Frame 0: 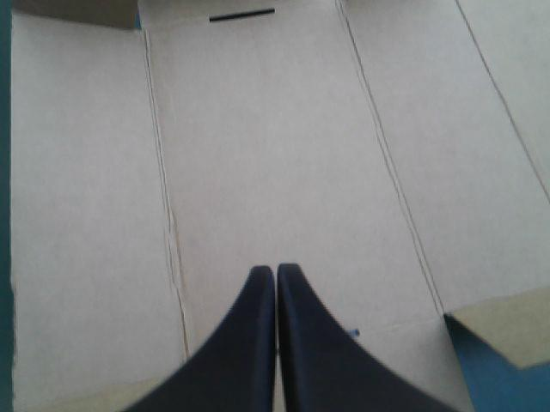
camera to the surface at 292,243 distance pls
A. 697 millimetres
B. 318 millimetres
B
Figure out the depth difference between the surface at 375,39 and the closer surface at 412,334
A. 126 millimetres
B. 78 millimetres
B
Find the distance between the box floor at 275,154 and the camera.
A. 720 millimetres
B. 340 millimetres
B
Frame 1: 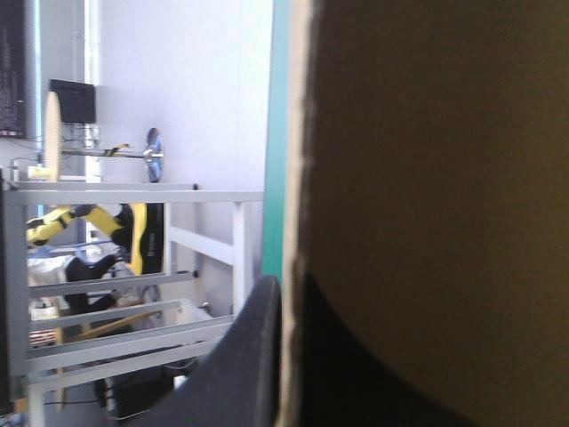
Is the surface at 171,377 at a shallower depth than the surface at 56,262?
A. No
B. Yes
B
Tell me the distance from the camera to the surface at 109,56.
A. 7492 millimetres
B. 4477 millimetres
B
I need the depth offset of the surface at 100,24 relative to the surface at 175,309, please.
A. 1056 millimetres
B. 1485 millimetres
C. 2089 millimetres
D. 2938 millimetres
C
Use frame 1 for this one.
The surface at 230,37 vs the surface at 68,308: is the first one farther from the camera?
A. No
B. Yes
A
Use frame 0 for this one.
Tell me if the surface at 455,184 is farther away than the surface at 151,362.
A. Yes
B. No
A
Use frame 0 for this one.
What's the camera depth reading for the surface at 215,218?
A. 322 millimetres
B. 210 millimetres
A
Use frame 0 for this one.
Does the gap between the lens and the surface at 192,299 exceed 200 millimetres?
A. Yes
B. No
A
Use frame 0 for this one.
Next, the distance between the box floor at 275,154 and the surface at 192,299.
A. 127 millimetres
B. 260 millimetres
A
